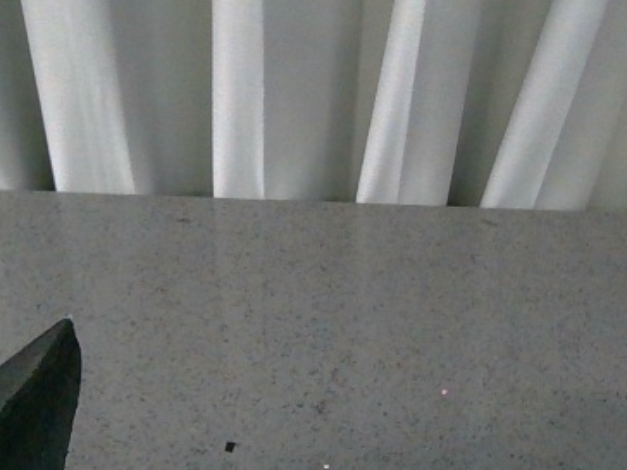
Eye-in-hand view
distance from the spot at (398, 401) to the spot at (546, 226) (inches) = 10
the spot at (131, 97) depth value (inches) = 23
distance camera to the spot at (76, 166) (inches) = 25
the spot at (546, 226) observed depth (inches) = 25
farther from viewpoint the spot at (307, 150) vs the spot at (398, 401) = spot at (307, 150)
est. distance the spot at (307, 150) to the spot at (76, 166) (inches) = 9
